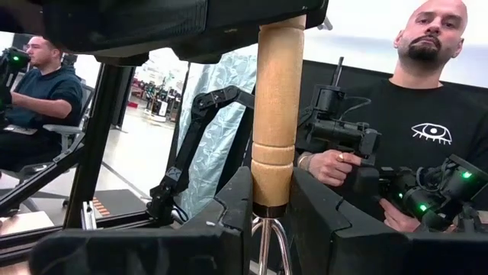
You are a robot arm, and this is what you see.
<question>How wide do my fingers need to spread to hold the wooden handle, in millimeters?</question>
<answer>~16 mm</answer>
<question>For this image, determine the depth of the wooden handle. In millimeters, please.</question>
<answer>~88 mm</answer>
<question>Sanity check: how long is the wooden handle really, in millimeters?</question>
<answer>~69 mm</answer>
